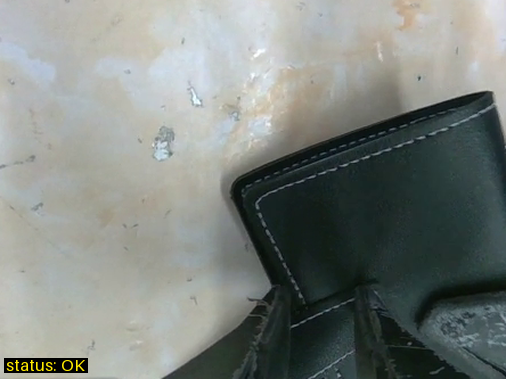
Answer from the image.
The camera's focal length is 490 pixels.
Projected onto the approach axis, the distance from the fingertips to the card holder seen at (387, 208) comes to 1.2 cm.
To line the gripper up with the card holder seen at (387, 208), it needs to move 1.9 cm to the right.
